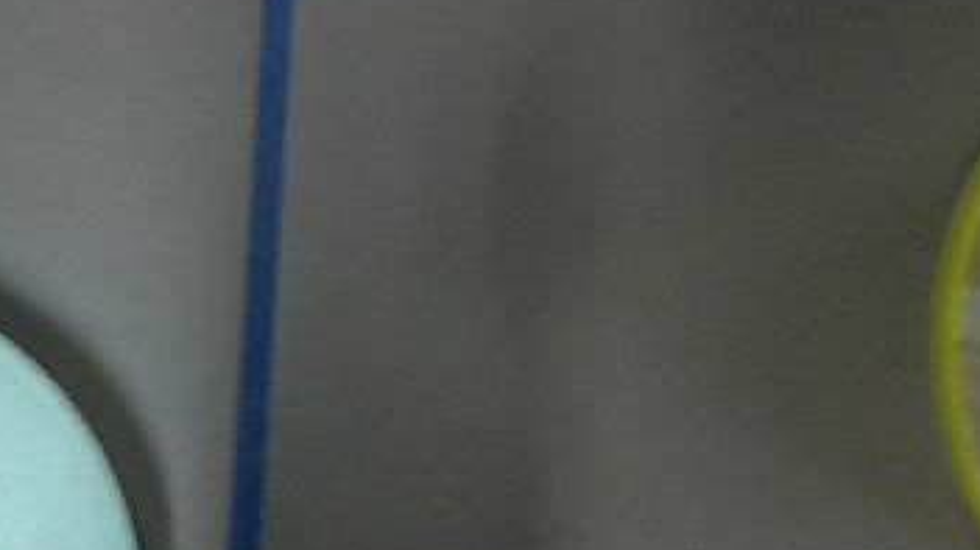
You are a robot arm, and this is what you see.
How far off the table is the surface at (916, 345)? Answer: approx. 0.0 inches
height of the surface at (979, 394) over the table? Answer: approx. 0.9 inches
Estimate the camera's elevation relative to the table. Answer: approx. 16.0 inches
